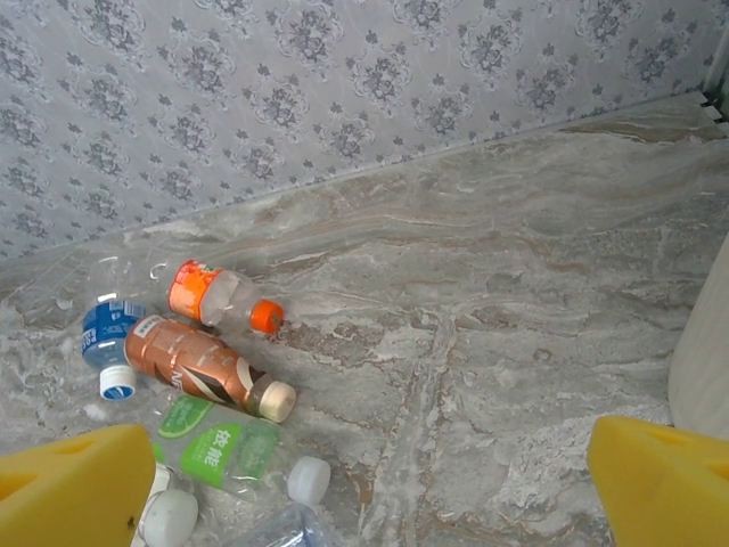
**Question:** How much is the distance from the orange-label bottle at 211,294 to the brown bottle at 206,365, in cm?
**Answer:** Somewhere around 8.0 centimeters.

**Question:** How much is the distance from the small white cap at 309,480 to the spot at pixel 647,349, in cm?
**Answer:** Somewhere around 27.6 centimeters.

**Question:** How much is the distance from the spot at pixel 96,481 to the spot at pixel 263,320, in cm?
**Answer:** Somewhere around 34.8 centimeters.

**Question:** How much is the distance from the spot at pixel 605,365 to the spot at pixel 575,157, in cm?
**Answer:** Somewhere around 23.6 centimeters.

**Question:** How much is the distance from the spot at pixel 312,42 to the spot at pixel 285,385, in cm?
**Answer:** Somewhere around 33.1 centimeters.

